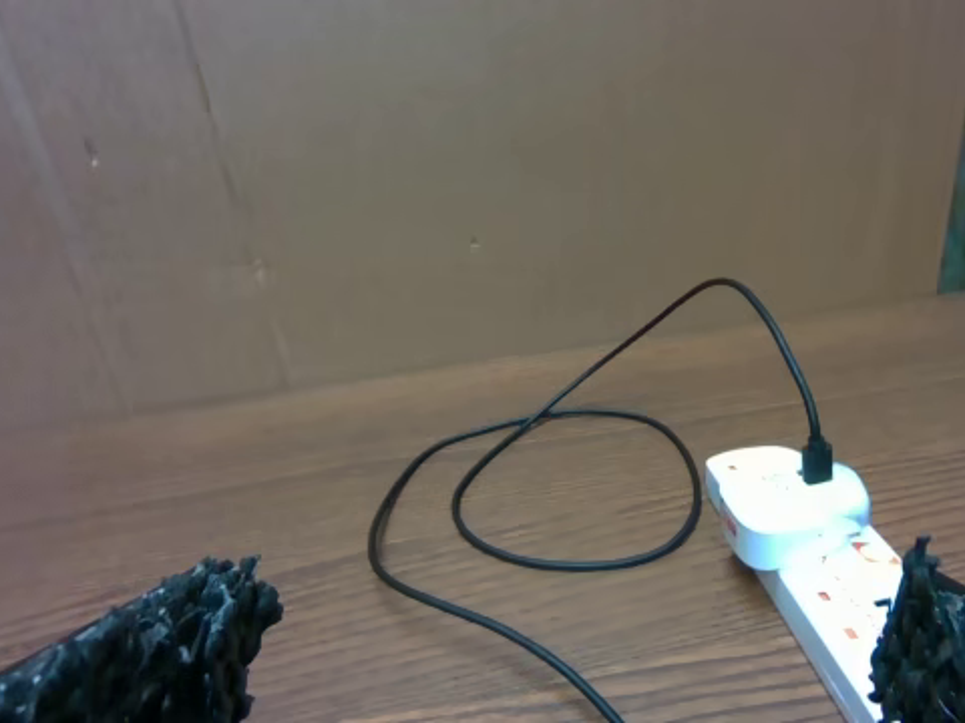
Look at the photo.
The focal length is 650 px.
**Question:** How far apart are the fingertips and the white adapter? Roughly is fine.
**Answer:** roughly 24cm

